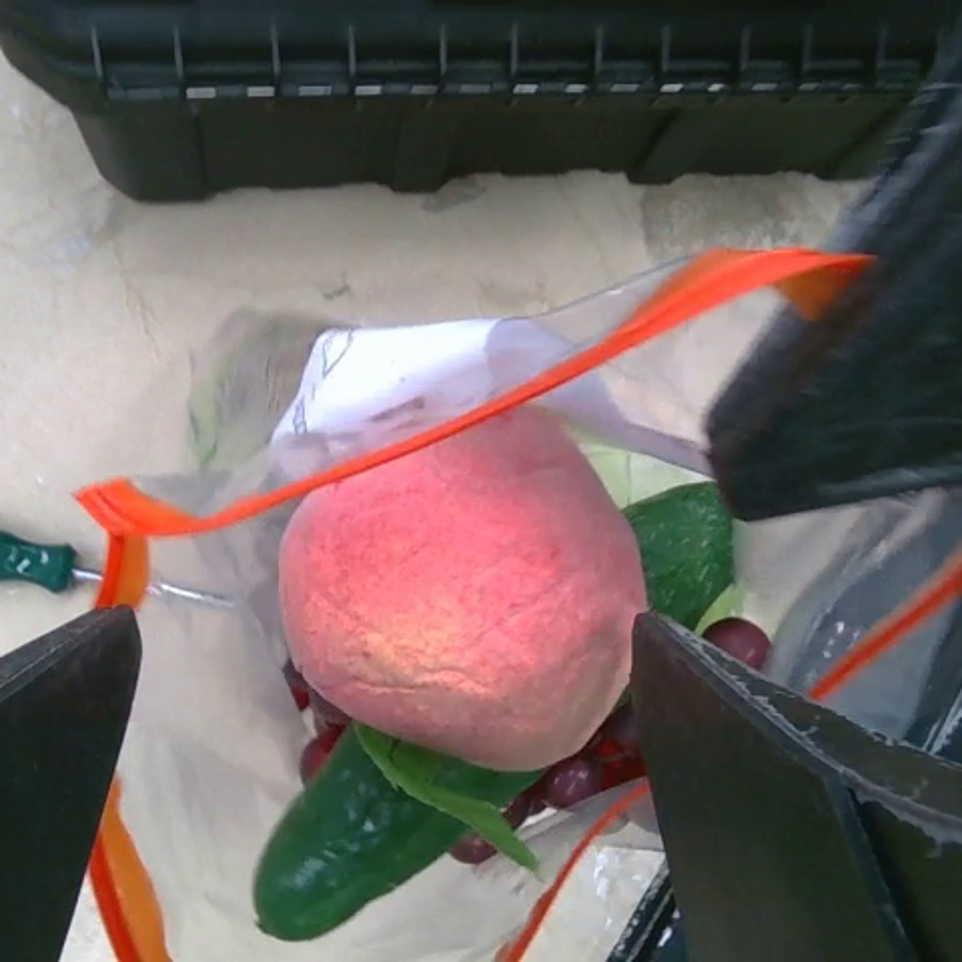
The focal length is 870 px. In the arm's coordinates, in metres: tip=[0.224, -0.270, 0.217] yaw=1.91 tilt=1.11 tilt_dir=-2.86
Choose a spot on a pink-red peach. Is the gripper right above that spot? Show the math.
Pink-red peach: at (457, 560)
Going straight down, the gripper lands at: (379, 630)
Error right in the image ≈ 0.014 m
Error up in the image ≈ 0.013 m
Image right, in the arm's axes = (cos(yaw), sin(yaw)) = (cos(1.91), sin(1.91)) = (-0.333, 0.943)
Image up, in the arm's axes = (-sin(yaw), cos(yaw)) = (-0.943, -0.333)
Move = error right · image right + error up · image up = 0.014 · (-0.333, 0.943) + 0.013 · (-0.943, -0.333) = (-0.017, 0.009) m
Goal = tip + move = (0.224, -0.270) + (-0.017, 0.009) = (0.207, -0.261) m
Distance to move = √((-0.017)² + 0.009²) = 0.019 m
Lined up (within 0.02 m)? 0.019 < 0.02, so yes
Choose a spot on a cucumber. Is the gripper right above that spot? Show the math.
Cucumber: at (361, 836)
Going straight down, the gripper lands at: (379, 630)
Error right in the image ≈ 0.001 m
Error up in the image ≈ -0.040 m
Image right, in the arm's axes = (cos(yaw), sin(yaw)) = (cos(1.91), sin(1.91)) = (-0.333, 0.943)
Image up, in the arm's axes = (-sin(yaw), cos(yaw)) = (-0.943, -0.333)
Move = error right · image right + error up · image up = 0.001 · (-0.333, 0.943) + (-0.040) · (-0.943, -0.333) = (0.037, 0.014) m
Goal = tip + move = (0.224, -0.270) + (0.037, 0.014) = (0.261, -0.256) m
Distance to move = √(0.037² + 0.014²) = 0.040 m
Lined up (within 0.02 m)? 0.040 ≥ 0.02, so no
